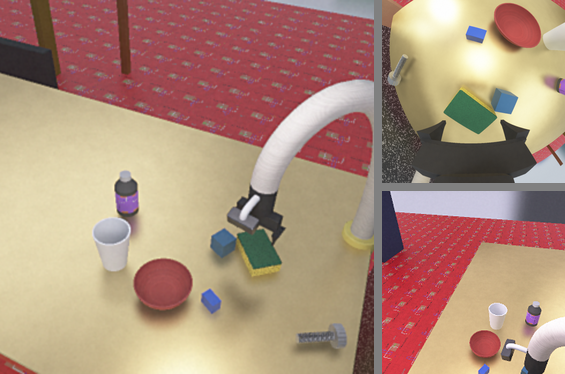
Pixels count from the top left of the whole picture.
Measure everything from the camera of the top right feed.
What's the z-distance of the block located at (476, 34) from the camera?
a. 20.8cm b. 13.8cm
b

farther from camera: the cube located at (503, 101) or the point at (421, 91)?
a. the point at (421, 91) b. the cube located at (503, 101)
a

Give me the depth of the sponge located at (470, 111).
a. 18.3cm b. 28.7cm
a

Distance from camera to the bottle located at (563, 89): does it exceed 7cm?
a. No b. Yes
b

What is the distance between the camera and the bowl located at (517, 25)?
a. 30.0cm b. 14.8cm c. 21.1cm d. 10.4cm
b

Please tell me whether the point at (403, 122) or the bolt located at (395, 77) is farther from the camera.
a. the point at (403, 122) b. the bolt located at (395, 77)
a

